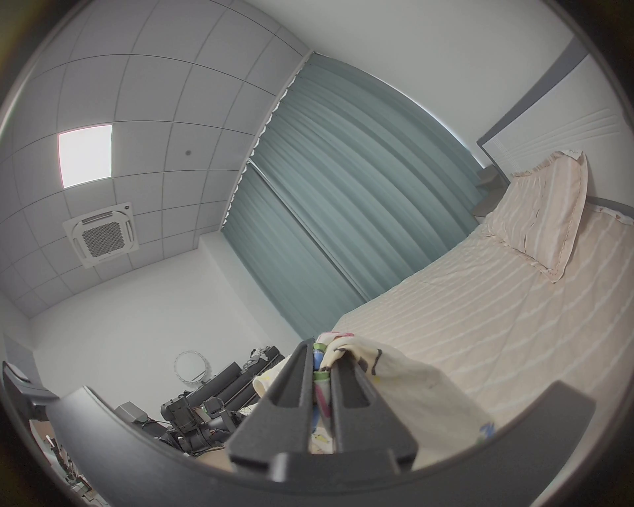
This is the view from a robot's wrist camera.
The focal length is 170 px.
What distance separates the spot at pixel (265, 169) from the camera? 2114 mm
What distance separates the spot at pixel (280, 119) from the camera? 1794 mm
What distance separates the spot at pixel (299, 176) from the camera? 1890 mm
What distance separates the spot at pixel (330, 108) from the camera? 1452 mm
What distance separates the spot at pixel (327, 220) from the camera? 1881 mm
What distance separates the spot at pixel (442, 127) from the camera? 1050 mm
